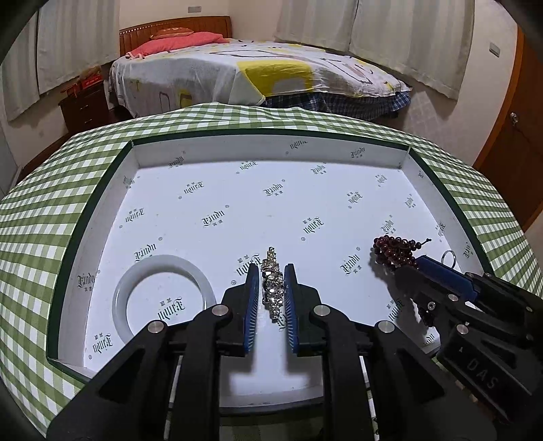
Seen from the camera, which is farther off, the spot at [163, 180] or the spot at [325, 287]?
I think the spot at [163, 180].

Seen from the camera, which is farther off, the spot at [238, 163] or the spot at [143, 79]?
I think the spot at [143, 79].

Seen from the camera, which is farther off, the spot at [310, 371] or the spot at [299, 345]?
I think the spot at [310, 371].

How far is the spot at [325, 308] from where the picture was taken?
It's about 7.8 cm away.

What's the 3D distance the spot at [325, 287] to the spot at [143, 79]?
It's about 104.1 cm.

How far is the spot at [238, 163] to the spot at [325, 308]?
It comes to 16.7 cm.

